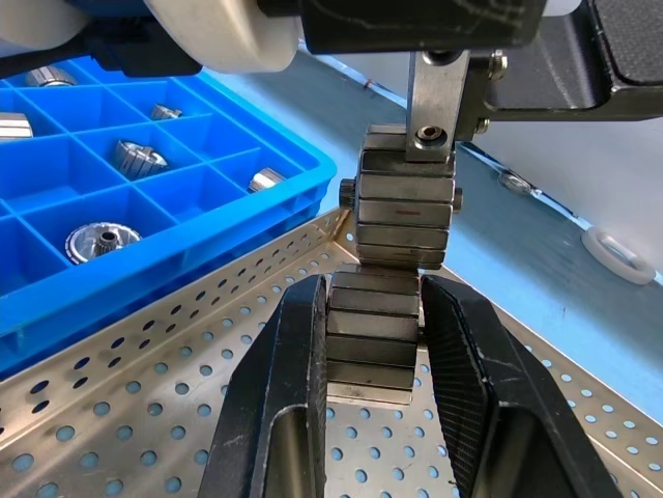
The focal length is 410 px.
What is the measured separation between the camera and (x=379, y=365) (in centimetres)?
9.4

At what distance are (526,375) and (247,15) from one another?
0.067 metres

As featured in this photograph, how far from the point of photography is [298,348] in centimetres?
6.8

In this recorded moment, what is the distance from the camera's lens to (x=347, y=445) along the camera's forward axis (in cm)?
19.7

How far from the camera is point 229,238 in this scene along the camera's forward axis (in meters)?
0.212

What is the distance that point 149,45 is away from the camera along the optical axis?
0.077 m

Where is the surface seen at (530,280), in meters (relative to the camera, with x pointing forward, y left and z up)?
(0.384, -0.196, -0.029)

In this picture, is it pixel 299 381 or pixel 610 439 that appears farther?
pixel 610 439

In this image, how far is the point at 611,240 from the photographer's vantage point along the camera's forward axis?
51.8cm

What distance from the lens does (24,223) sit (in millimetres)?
173

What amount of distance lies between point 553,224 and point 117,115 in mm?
506

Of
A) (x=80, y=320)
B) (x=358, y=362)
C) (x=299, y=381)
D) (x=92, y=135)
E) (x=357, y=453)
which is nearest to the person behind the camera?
(x=299, y=381)

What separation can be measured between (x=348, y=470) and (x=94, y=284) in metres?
0.137

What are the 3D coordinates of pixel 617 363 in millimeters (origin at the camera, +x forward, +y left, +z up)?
(333, -243, -94)

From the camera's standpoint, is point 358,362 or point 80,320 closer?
point 358,362

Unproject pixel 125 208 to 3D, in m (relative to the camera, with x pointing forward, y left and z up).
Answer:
(0.223, 0.110, 0.023)

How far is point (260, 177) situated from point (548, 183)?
451 millimetres

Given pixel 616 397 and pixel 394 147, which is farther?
pixel 616 397

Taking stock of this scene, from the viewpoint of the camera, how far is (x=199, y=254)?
0.639 feet

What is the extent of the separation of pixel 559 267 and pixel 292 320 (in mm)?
441

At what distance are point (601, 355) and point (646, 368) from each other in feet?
0.170

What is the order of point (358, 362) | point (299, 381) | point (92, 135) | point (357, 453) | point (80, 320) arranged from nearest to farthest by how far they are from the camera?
point (299, 381)
point (358, 362)
point (80, 320)
point (357, 453)
point (92, 135)

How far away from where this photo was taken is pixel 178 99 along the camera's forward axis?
327 mm
